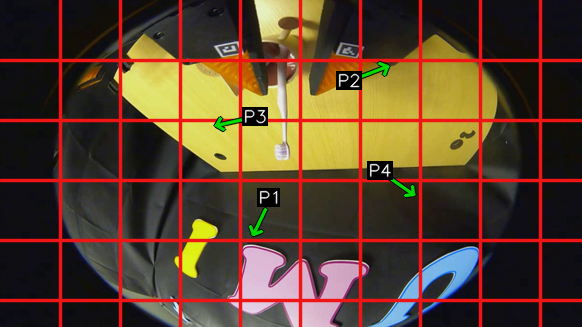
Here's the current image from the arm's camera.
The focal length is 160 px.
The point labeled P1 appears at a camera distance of 41.1 cm.
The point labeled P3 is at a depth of 39.9 cm.
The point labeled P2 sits 17.4 cm from the camera.
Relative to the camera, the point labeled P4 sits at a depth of 32.4 cm.
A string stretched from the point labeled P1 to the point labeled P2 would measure 55.9 cm.
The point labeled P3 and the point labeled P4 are 60.0 cm apart.
